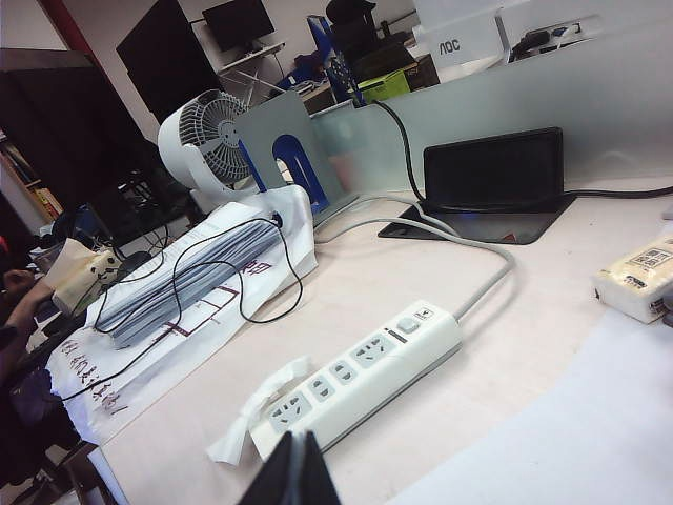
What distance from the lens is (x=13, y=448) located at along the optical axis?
1.261m

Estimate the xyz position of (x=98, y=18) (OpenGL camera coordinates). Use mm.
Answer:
(-2027, 1930, -3982)

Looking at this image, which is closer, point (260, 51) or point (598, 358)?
point (598, 358)

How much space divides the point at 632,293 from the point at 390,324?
196 mm

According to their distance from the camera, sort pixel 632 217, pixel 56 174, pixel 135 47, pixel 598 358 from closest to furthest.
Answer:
pixel 598 358, pixel 632 217, pixel 56 174, pixel 135 47

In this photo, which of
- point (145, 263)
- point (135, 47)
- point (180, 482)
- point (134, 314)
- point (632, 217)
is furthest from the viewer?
point (135, 47)

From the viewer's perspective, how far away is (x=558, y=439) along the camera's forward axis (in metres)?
0.311

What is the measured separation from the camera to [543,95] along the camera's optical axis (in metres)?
0.585

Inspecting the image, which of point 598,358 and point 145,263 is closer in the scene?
point 598,358

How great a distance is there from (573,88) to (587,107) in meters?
0.027

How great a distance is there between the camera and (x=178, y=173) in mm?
1059

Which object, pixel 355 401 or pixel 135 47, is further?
pixel 135 47

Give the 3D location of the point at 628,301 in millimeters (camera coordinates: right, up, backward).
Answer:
(218, -38, -367)

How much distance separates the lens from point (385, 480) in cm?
34.0

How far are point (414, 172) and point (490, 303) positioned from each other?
396mm

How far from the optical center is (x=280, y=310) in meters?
0.654

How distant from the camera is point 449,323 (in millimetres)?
414

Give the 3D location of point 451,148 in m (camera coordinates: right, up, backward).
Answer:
(0.159, 0.149, -0.700)

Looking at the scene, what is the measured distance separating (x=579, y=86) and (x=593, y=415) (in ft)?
1.283

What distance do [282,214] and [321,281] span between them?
0.642 ft

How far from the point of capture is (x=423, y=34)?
957mm

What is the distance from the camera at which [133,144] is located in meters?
1.463

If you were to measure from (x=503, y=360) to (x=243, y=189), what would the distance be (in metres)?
0.798
